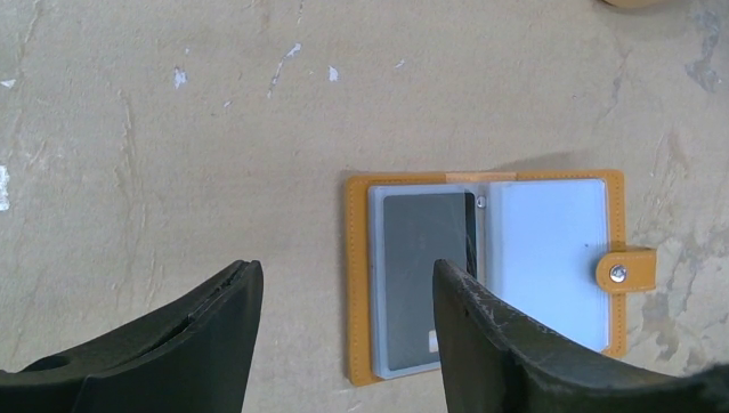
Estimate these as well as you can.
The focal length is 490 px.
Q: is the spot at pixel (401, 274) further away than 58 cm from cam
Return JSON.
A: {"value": false}
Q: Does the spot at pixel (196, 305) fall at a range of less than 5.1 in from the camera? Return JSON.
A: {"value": true}
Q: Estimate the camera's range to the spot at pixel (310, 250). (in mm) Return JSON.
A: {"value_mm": 238}
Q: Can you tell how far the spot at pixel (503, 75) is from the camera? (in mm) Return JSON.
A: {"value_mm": 274}
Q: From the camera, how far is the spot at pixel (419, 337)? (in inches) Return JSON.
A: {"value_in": 9.7}
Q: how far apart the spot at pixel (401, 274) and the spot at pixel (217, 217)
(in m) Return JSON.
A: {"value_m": 0.091}
